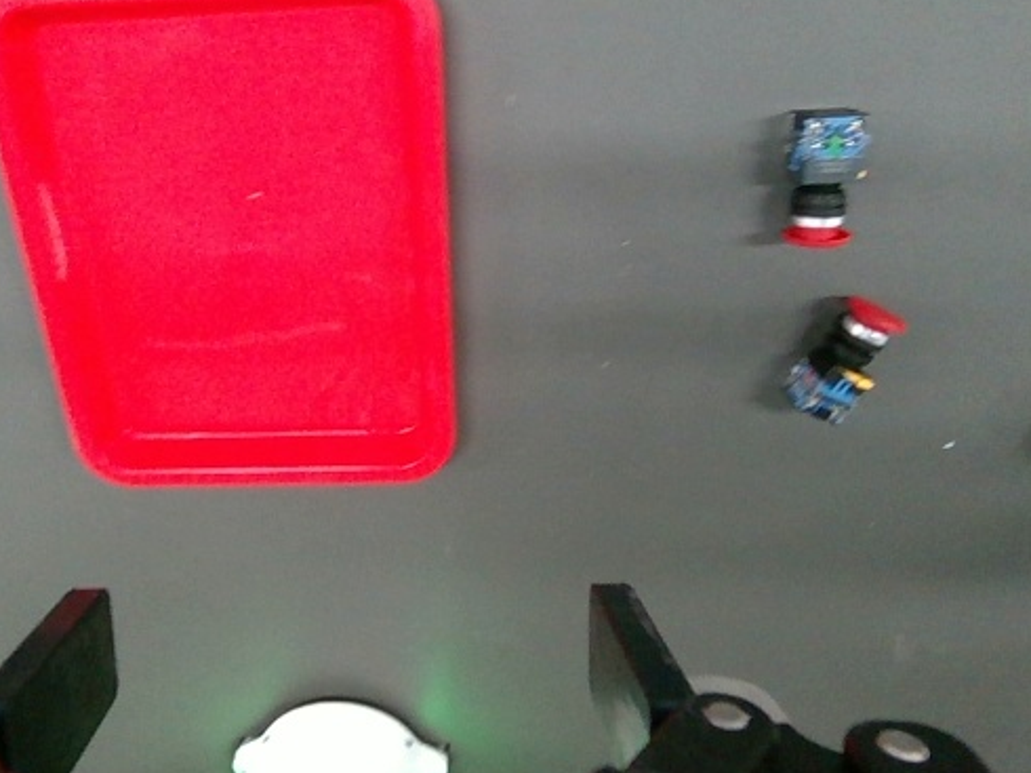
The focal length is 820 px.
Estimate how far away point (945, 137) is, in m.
0.479
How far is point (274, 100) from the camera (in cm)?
48.8
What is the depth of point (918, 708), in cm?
66.6
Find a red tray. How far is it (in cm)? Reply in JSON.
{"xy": [232, 220], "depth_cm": 52.1}
